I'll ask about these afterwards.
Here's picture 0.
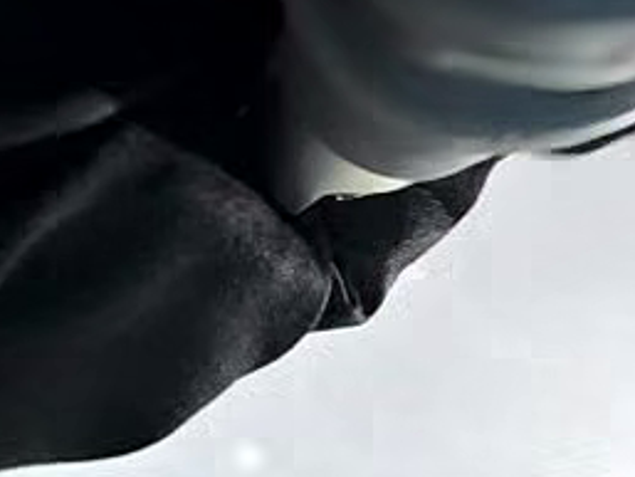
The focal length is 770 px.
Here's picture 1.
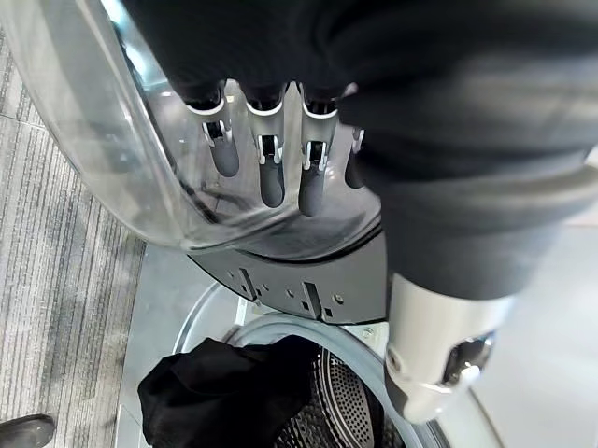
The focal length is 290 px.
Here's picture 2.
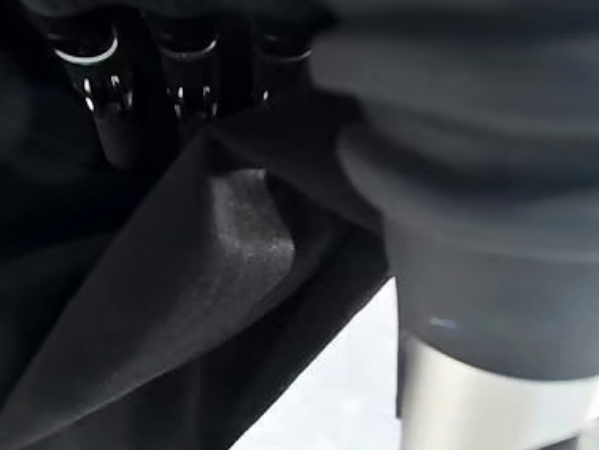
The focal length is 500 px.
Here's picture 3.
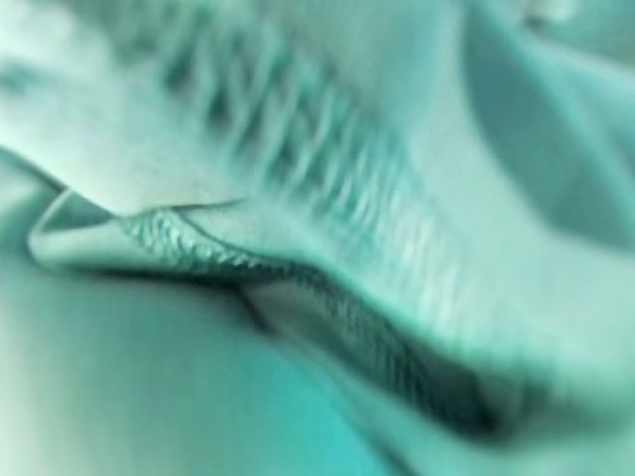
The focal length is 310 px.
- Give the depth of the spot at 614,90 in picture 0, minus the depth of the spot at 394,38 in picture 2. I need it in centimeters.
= 3.0
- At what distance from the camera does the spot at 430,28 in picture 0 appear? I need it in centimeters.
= 7.6
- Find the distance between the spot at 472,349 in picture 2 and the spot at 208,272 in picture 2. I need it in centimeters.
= 4.5
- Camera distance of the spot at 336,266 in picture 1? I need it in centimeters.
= 23.1
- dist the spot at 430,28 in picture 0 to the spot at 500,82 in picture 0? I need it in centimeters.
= 1.0
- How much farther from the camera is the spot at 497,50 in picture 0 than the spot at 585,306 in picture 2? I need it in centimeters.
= 2.0
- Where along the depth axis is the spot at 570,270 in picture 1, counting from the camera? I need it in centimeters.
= 20.6
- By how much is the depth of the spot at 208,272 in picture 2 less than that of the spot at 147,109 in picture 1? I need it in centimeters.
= 12.4
